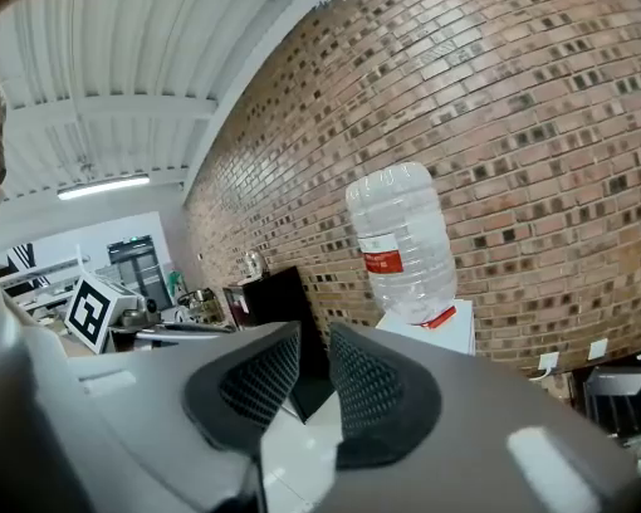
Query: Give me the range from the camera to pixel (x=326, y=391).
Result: Pixel (x=326, y=391) sits about 128.2 cm away.
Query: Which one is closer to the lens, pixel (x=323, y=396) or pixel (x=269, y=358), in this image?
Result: Closer: pixel (x=269, y=358)
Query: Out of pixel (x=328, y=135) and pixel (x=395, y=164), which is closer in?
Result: Pixel (x=395, y=164) is in front.
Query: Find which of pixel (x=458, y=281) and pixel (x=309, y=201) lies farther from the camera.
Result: Farther: pixel (x=309, y=201)
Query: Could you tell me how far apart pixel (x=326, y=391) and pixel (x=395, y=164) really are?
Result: 152.0 cm
